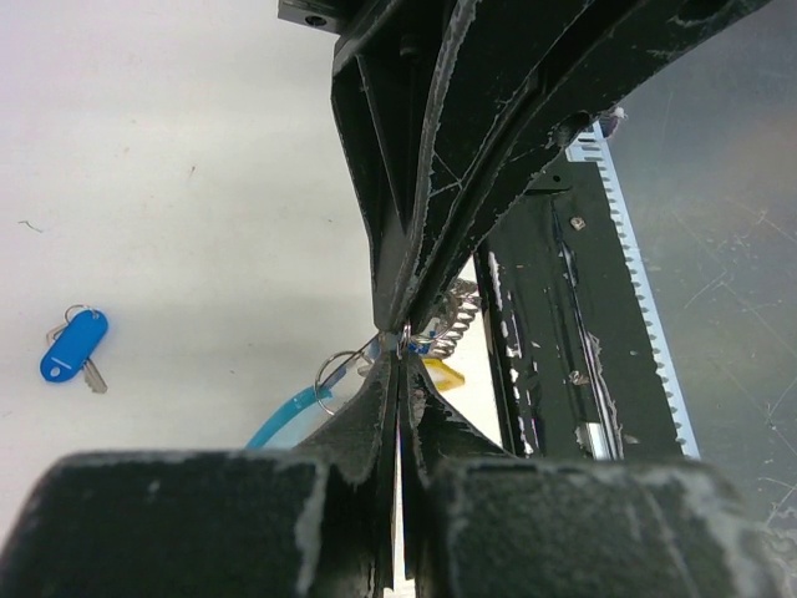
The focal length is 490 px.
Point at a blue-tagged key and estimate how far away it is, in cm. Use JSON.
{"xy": [79, 339], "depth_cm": 29.4}
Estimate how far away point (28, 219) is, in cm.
32.2
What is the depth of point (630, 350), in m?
0.353
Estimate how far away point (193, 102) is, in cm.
37.8
